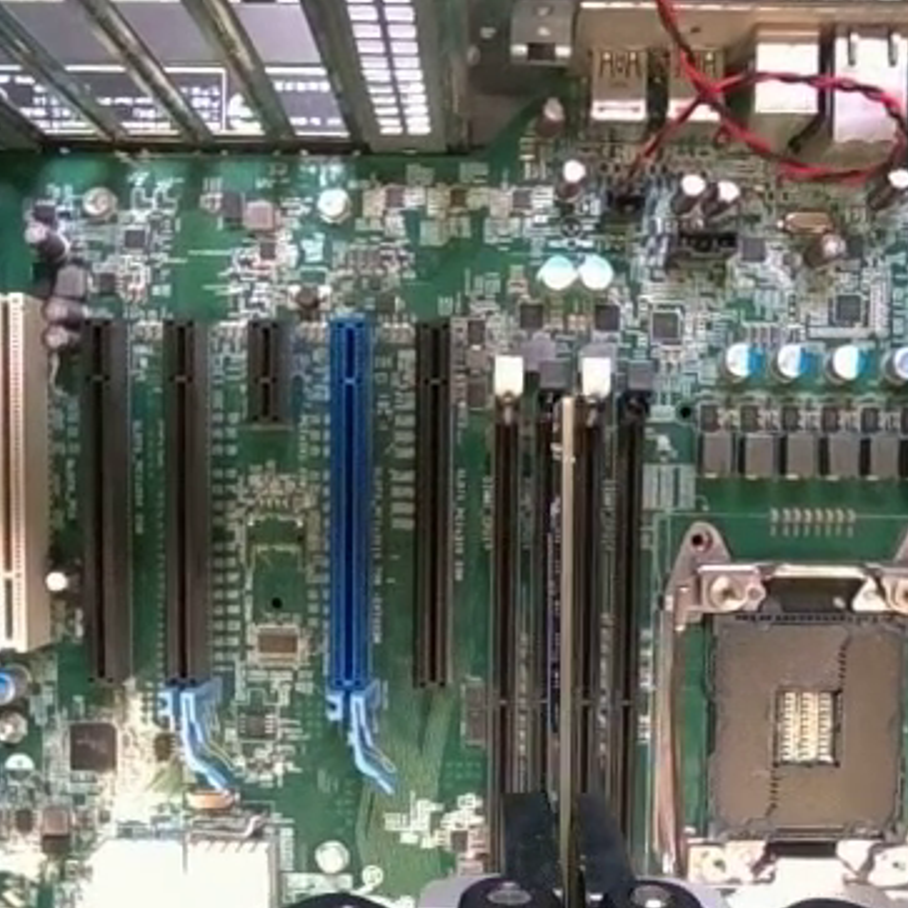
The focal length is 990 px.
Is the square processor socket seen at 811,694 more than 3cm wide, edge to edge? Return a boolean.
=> True
